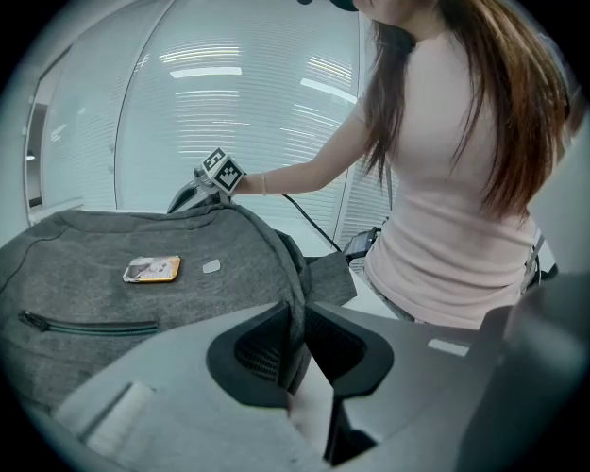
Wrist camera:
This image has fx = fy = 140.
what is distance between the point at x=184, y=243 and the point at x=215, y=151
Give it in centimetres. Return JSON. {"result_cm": 22.4}
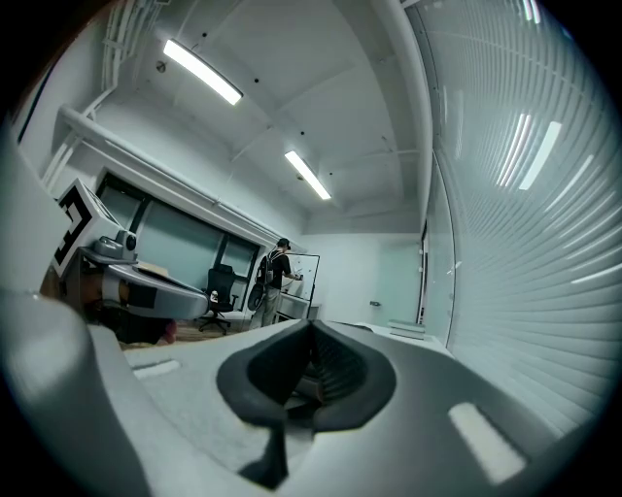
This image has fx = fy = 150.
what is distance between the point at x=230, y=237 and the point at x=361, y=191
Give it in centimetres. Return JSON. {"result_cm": 329.0}
